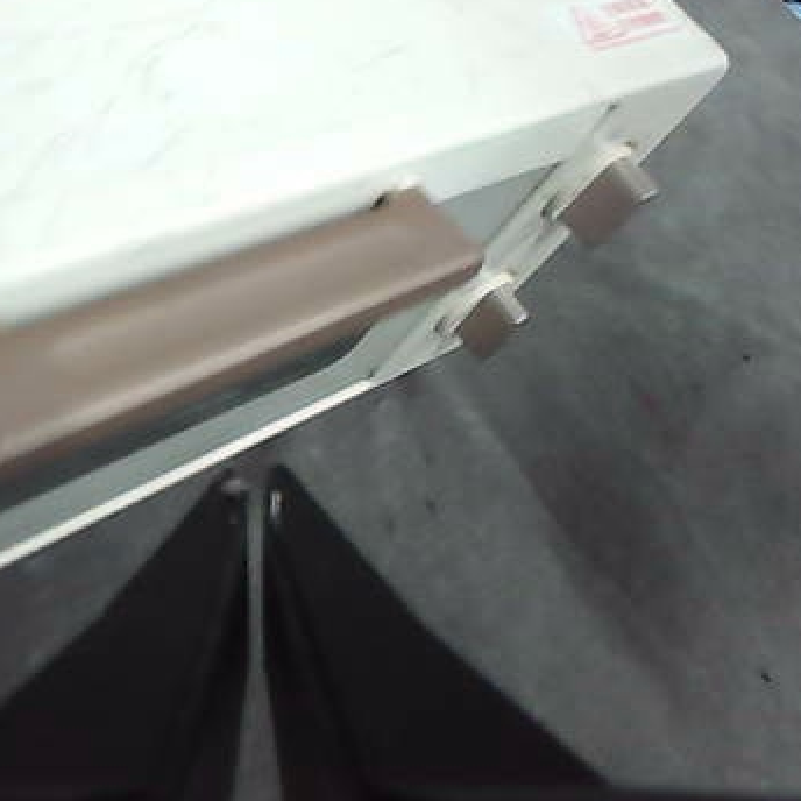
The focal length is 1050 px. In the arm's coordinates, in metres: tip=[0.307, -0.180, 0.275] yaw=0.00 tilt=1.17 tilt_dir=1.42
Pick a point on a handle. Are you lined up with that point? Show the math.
Handle: at (196, 336)
Where the gripper would land if lowered straight down: (164, 614)
Gap right in the picture ≈ 0.005 m
Gap up in the picture ≈ 0.063 m
Picture right, in the arm's axes = (cos(yaw), sin(yaw)) = (cos(0.00), sin(0.00)) = (1.000, 0.000)
Picture up, in the arm's axes = (-sin(yaw), cos(yaw)) = (0.000, 1.000)
Move = gap right × picture right + gap up × picture up = 0.005 × (1.000, 0.000) + 0.063 × (0.000, 1.000) = (0.005, 0.063) m
Target = tip + move = (0.307, -0.180) + (0.005, 0.063) = (0.312, -0.117) m
Distance to move = √(0.005² + 0.063²) = 0.063 m
Lined up (within 0.02 m)? 0.063 ≥ 0.02, so no
